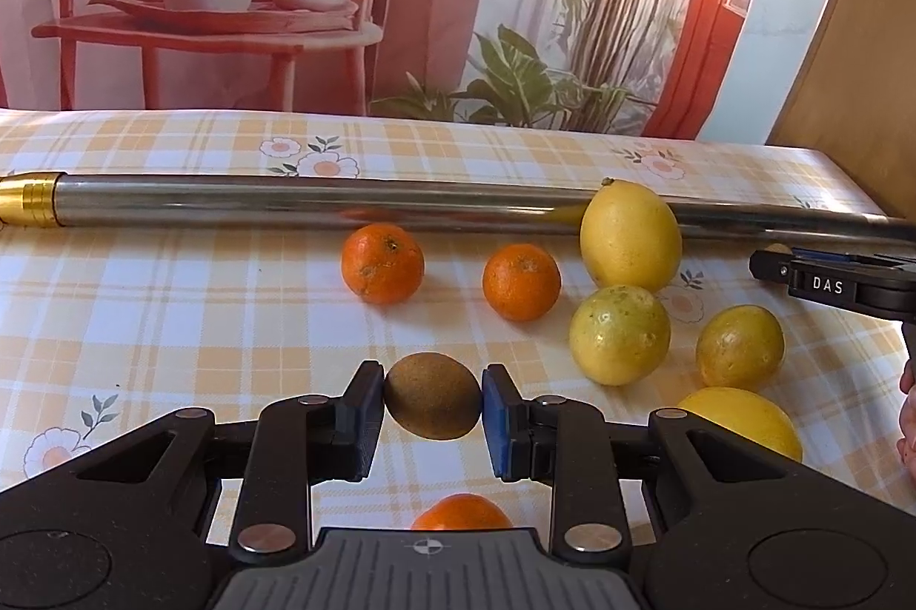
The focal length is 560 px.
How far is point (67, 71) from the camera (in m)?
0.599
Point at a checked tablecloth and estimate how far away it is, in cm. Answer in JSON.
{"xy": [67, 336], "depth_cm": 20.8}
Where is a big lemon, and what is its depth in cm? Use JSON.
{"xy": [630, 232], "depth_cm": 26.1}
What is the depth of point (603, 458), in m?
0.080
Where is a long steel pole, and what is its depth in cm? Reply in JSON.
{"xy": [328, 206], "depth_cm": 27.6}
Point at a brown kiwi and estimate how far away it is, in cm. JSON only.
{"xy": [432, 396], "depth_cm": 13.4}
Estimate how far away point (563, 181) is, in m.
0.375
